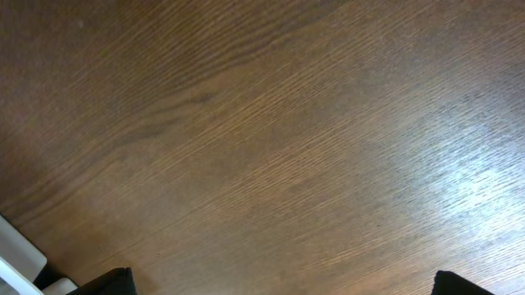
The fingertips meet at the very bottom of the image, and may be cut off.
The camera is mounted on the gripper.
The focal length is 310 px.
**sideways offset the white block at 4,254 vs gripper
A rough figure will do.**
It comes to 25cm left.

**How much reach is still needed along the approach axis to get level with the white block at 4,254? A rough figure will do.**
15cm in the pointing direction.

